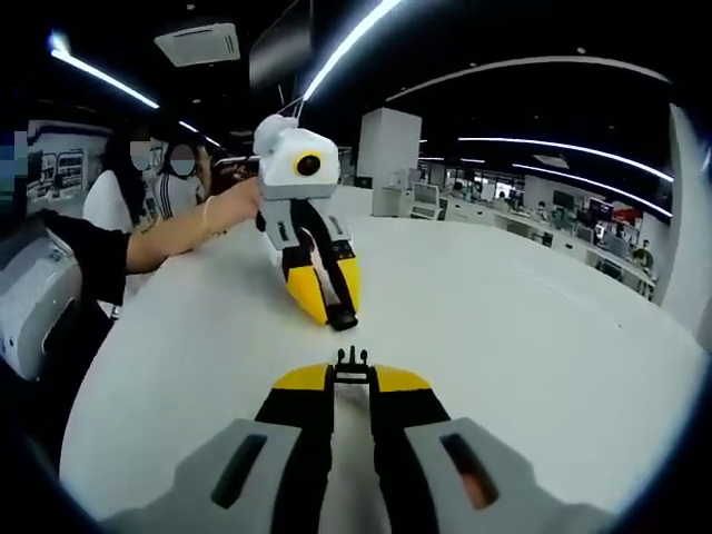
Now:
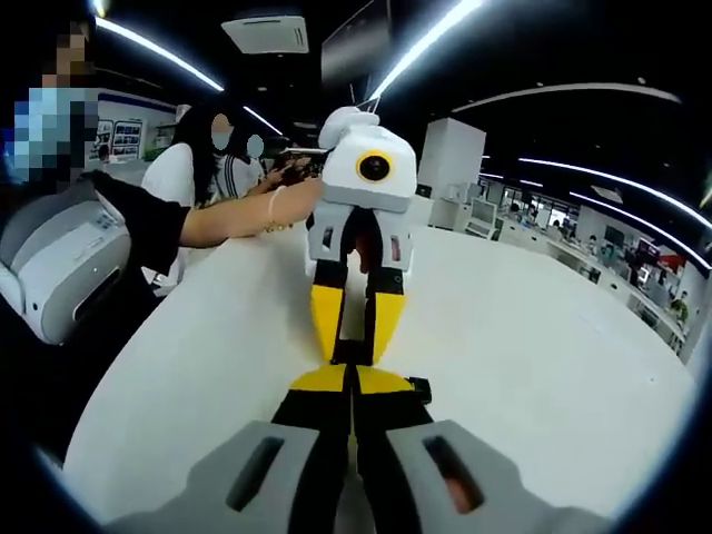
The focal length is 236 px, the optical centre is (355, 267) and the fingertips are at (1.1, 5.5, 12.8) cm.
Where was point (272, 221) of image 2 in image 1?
[207, 232]
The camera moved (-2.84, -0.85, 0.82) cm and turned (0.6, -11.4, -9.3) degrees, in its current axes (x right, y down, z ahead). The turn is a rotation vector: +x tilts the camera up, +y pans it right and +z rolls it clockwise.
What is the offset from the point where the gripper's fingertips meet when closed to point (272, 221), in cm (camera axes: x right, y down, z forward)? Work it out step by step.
Match in image 1: (207, 232)
Lens distortion: too large to triangulate
Estimated depth ≈ 32.4 cm
Right of the camera ≈ -12.1 cm
Down from the camera ≈ -6.6 cm
From the fingertips = (right, down, depth) − fingertips = (-12.1, -6.6, 32.4) − (1.1, 5.5, 12.8) = (-13.2, -12.1, 19.6) cm
Between the fingers? no
